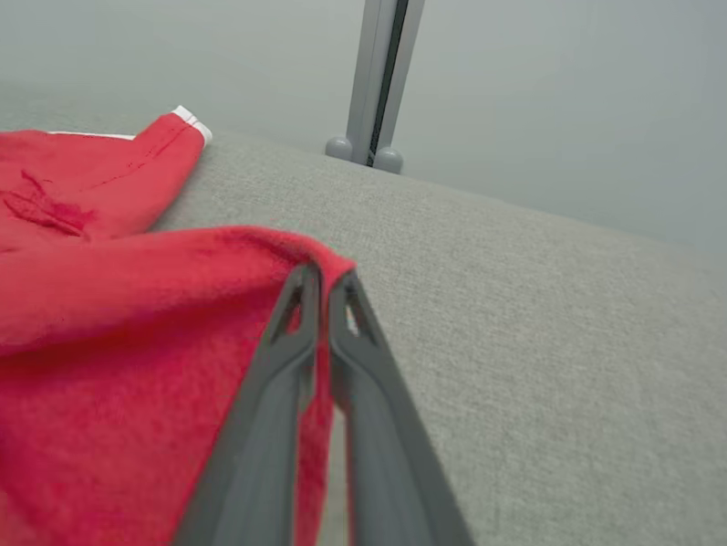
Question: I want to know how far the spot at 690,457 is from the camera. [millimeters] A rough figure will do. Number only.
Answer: 183

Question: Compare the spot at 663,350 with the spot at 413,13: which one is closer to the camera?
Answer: spot at 663,350

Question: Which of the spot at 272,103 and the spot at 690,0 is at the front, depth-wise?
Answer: spot at 690,0

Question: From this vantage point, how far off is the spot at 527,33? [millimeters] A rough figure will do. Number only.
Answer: 489

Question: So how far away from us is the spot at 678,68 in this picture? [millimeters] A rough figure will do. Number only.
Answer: 476

